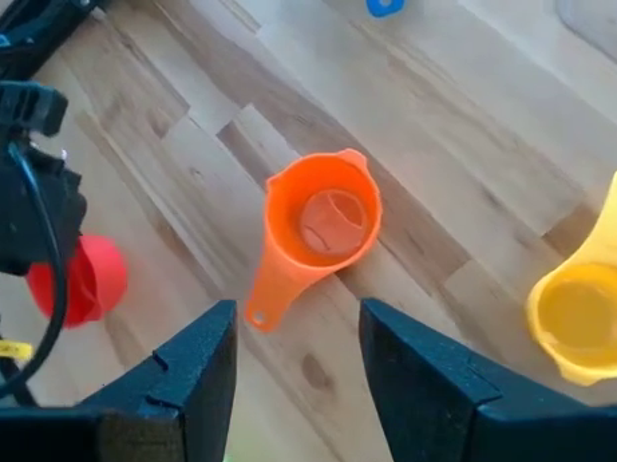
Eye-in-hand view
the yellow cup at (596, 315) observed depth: 29.7 cm
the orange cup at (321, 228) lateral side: Right
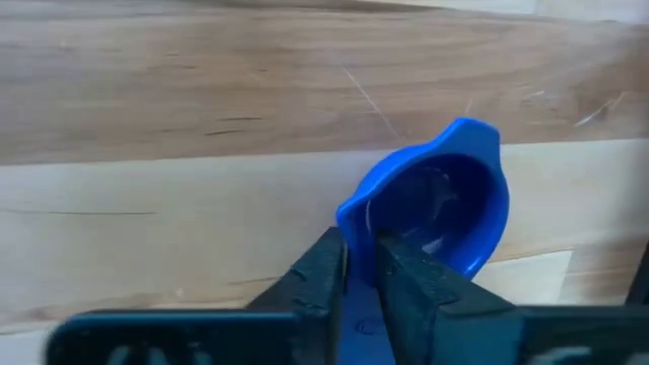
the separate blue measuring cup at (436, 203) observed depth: 11.8 cm
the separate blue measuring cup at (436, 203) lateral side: Right
